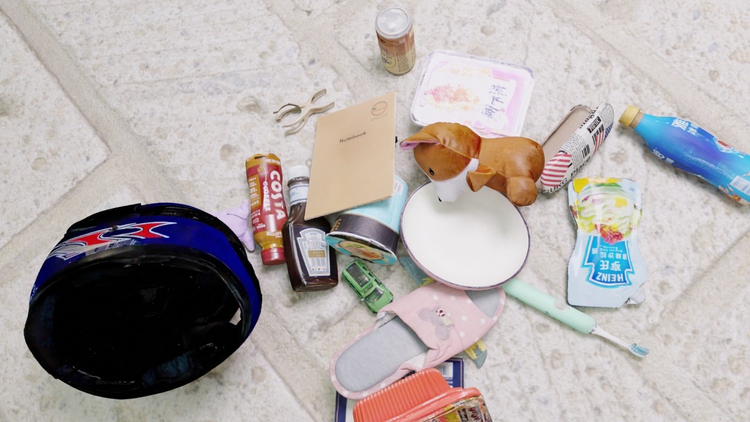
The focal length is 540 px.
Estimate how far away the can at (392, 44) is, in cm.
86.6
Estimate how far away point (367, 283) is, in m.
0.795
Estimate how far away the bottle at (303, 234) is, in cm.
83.0
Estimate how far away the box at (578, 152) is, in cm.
80.1
